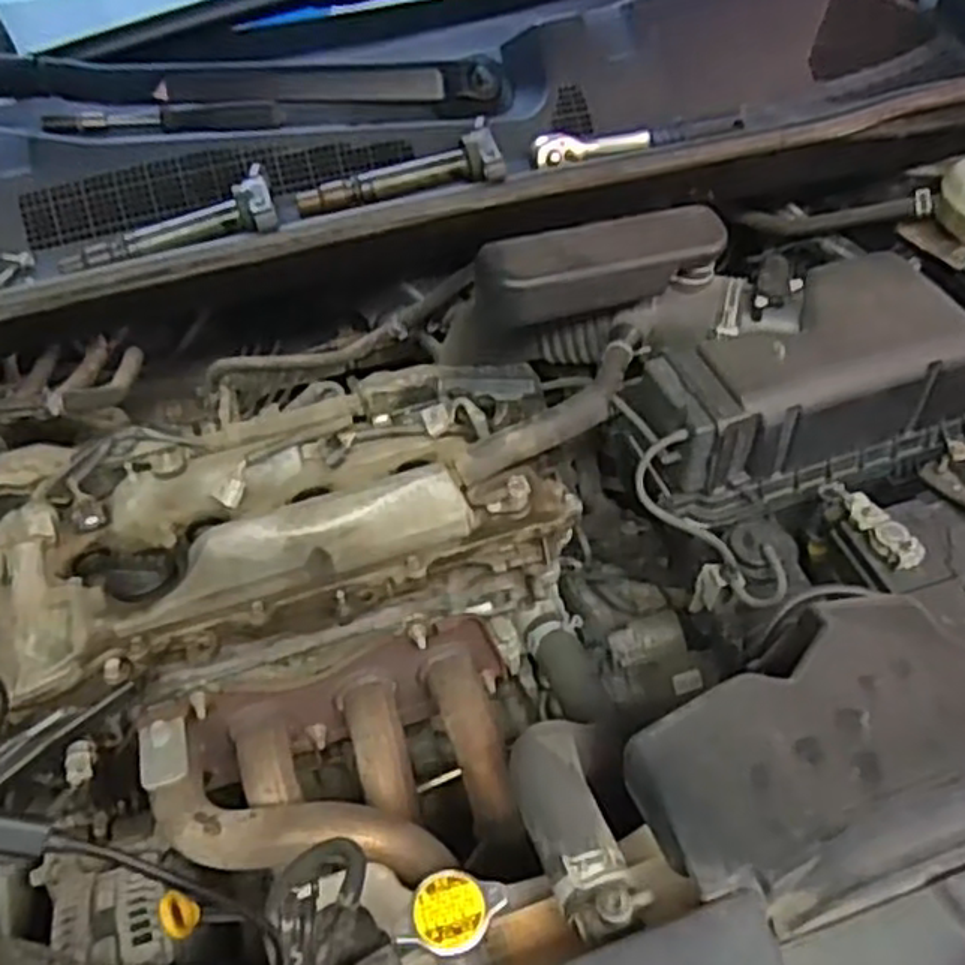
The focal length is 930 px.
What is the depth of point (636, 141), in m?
0.774
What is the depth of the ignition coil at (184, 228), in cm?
71.5
